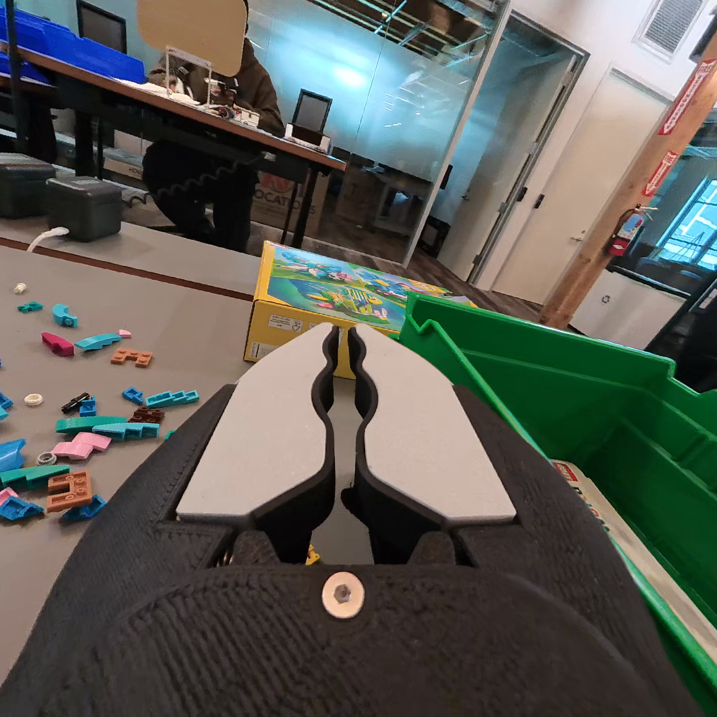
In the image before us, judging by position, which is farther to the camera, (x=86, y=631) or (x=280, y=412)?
(x=280, y=412)

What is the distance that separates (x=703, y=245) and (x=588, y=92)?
2326 mm

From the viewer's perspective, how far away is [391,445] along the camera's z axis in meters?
0.079

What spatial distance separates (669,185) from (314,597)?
6.334 metres

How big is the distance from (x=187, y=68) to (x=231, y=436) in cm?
178.0

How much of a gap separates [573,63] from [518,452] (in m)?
4.913

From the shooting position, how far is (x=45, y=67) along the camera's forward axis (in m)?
1.124

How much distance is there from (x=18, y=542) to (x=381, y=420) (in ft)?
0.569

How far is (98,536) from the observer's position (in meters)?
0.060

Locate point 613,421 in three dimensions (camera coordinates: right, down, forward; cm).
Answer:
(19.0, 4.7, 27.2)

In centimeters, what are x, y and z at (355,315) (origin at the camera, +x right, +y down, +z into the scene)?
(-0.4, -3.9, 32.0)

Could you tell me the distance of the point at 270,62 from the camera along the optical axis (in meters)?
2.958

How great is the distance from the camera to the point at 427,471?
73 mm

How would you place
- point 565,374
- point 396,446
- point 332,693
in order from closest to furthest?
point 332,693 → point 396,446 → point 565,374

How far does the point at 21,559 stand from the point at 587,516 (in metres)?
0.203

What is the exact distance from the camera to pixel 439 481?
0.234 feet

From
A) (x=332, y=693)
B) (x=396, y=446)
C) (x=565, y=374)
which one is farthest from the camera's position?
(x=565, y=374)

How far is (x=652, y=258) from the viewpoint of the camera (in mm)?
4540

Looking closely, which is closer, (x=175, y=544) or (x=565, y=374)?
(x=175, y=544)

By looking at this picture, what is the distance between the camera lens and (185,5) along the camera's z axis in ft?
3.706

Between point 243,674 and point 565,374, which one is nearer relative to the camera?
point 243,674

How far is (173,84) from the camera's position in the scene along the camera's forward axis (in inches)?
52.28

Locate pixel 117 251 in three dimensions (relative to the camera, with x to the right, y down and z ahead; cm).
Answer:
(-29.0, -12.9, 41.3)
